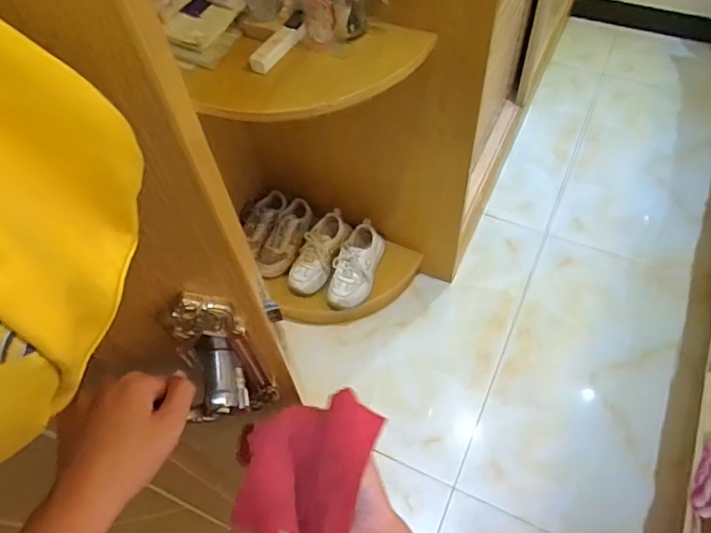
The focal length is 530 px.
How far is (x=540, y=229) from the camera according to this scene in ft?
4.946

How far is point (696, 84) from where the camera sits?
169.2cm

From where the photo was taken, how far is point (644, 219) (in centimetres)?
150.4

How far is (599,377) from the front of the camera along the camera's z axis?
129.5 centimetres

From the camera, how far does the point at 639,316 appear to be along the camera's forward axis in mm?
1355

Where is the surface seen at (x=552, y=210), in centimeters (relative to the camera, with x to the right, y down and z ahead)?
(56.9, -16.3, 153.8)

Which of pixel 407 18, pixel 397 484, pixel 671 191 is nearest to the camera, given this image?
pixel 407 18

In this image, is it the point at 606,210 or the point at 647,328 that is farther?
the point at 606,210

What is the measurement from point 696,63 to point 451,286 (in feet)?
3.685

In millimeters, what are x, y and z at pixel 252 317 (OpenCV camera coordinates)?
(-72, 36, 371)

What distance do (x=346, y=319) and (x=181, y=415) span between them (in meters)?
1.047

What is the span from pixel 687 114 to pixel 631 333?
0.801 meters

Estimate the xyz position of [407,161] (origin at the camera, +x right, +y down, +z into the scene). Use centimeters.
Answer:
(11.2, -22.7, 115.6)

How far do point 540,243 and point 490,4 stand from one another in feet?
2.616

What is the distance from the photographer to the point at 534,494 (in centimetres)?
121.5

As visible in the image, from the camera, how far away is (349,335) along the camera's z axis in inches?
55.23

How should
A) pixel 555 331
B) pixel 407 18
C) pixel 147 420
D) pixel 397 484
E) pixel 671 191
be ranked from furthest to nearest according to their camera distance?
pixel 671 191, pixel 555 331, pixel 397 484, pixel 407 18, pixel 147 420

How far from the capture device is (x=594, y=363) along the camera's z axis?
131.2 centimetres

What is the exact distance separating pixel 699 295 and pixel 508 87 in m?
0.761

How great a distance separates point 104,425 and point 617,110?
179.7 cm

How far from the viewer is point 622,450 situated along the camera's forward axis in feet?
4.006

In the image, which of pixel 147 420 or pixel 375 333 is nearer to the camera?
pixel 147 420

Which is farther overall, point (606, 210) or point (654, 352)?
point (606, 210)
